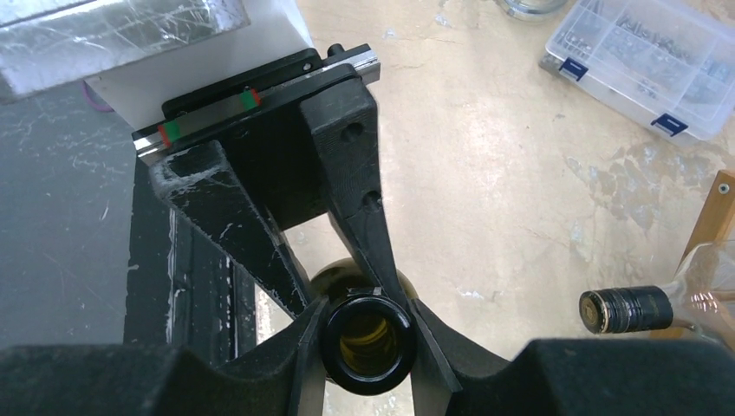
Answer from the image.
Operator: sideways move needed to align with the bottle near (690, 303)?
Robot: Right 20.8 cm.
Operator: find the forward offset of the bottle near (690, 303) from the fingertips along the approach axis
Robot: 5.2 cm.
